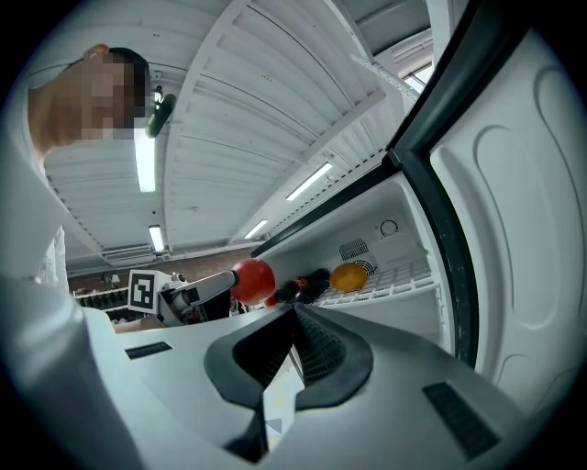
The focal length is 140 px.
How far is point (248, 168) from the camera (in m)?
2.09
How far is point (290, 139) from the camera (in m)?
1.85
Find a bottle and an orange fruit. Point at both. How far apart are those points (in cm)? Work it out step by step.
Bottle: pixel (304, 291), depth ≈ 30.9 cm
Orange fruit: pixel (348, 276), depth ≈ 26.3 cm
Gap across the image ≈ 9.8 cm
Depth gap = 30.9 − 26.3 = 4.6 cm
Total distance = √(gap across the image² + depth gap²) = √(9.8² + 4.6²) = 10.8 cm
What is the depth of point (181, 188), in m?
1.79
